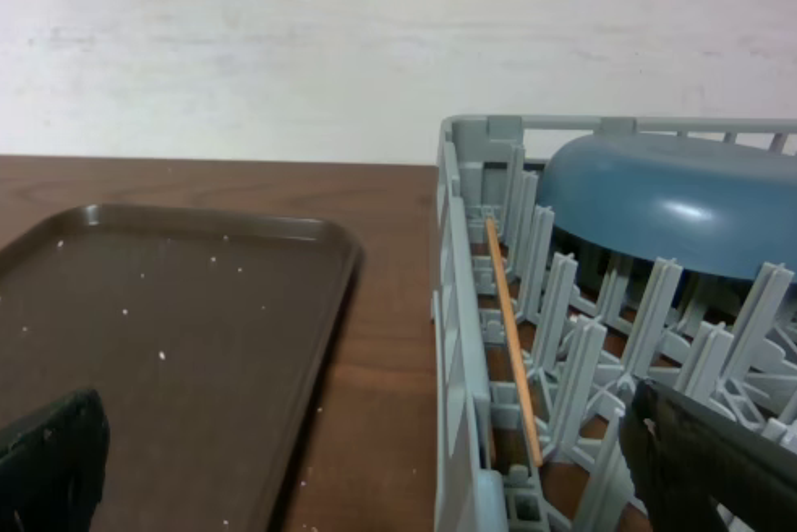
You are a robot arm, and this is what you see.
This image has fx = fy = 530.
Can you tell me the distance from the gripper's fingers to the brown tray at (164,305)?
The gap is 33 centimeters.
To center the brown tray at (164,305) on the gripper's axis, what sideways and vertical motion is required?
The sideways and vertical offset from the gripper's axis to the brown tray at (164,305) is 15 centimeters to the left and 14 centimeters down.
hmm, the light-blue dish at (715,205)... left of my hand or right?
That's right.
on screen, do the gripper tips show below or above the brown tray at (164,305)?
The gripper tips appear below the brown tray at (164,305) in the frame.
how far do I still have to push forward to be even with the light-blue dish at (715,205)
20 centimeters more.
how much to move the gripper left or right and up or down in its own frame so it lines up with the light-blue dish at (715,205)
Go 19 centimeters to the right and 3 centimeters down.
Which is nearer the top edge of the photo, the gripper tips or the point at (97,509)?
The gripper tips are nearer the top of the photo than the point at (97,509).
